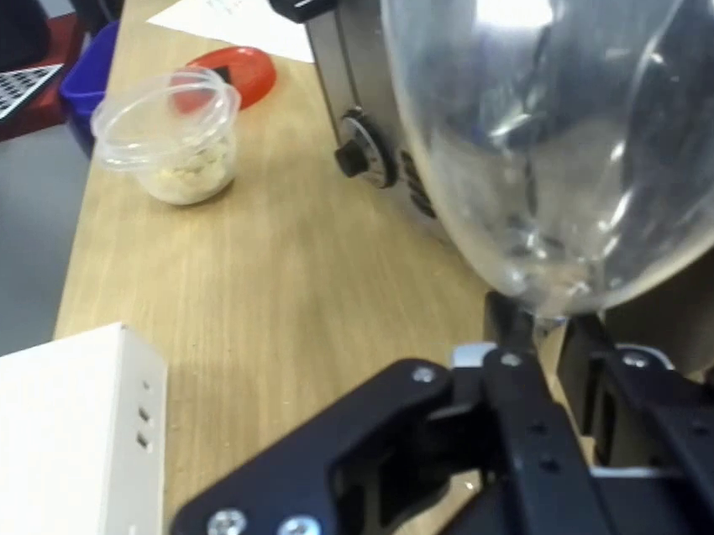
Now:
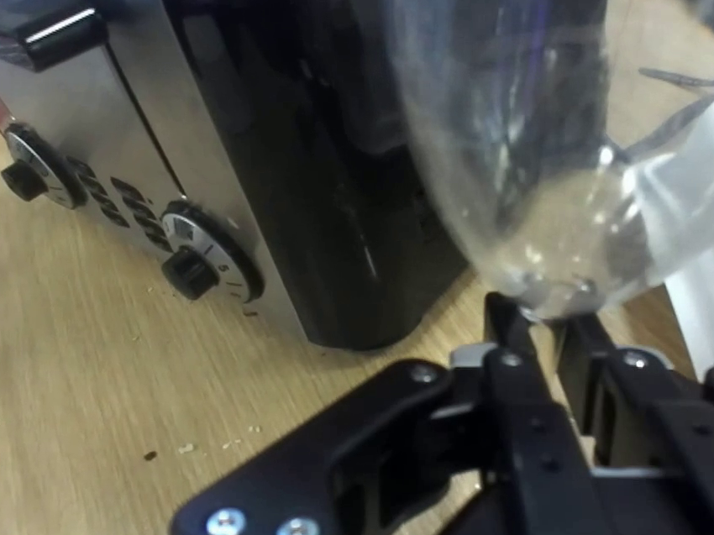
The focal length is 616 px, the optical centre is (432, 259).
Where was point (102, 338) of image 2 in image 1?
[399, 310]
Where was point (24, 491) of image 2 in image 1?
hidden
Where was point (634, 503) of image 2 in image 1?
on the gripper
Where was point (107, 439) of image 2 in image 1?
hidden
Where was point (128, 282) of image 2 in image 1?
[418, 263]
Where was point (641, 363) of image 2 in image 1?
on the gripper
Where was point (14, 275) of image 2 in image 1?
[318, 234]
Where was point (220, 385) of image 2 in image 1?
hidden
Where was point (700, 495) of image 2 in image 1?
on the gripper
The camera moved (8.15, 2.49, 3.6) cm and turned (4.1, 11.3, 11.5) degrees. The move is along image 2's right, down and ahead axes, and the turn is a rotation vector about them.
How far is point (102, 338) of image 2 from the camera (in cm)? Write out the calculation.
In image 1: (399, 310)
Lens distortion: small
Without the rotation = (399, 310) rotated by (-4.1, -11.3, -11.5) degrees = (290, 375)
Disparity in x = 290 − 102 = 188 px
Pixels from centre = 290 − 432 = -142 px
Depth = (focal length × move right − pixels from centre × move ahead) ÷ disparity = (616 × 8.15 − (-142) × 3.6) ÷ 188 = (5020.4 − (-511.2)) ÷ 188 = 5531.6 ÷ 188 = 29.4 cm
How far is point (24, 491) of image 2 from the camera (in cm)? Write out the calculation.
In image 1: hidden, so can't triangulate
Estimated depth ≈ 24.1 cm
